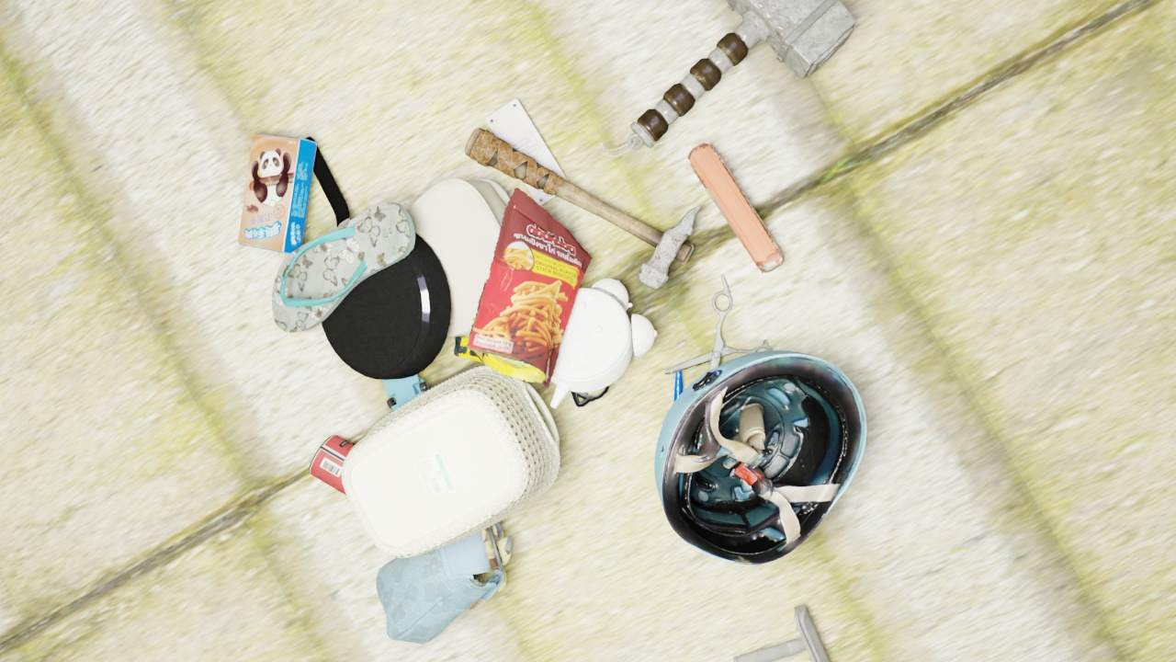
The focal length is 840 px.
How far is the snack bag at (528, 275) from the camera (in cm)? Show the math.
Edges: (554, 218), (502, 373)
Physical size parallel to the image plane ≈ 19.5 cm
Size in the image = sqrt((554 - 502)^2 + (373 - 218)^2) = 163 px
Distance = focal length * physical size / size in the image = 840 * 19.5 / 163 = 100.5 cm
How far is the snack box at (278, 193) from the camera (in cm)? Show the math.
Edges: (285, 136), (269, 249)
Physical size parallel to the image plane ≈ 15.2 cm
Size in the image = sqrt((285 - 269)^2 + (249 - 136)^2) = 114 px
Distance = focal length * physical size / size in the image = 840 * 15.2 / 114 = 112.0 cm
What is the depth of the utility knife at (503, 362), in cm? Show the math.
Edges: (454, 343), (544, 379)
Physical size parallel to the image plane ≈ 12.9 cm
Size in the image = sqrt((544 - 454)^2 + (379 - 343)^2) = 97 px
Distance = focal length * physical size / size in the image = 840 * 12.9 / 97 = 111.7 cm
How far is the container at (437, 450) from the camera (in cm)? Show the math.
Edges: (357, 513), (549, 409)
Physical size parallel to the image plane ≈ 25.8 cm
Size in the image = sqrt((549 - 357)^2 + (513 - 409)^2) = 218 px
Distance = focal length * physical size / size in the image = 840 * 25.8 / 218 = 99.4 cm
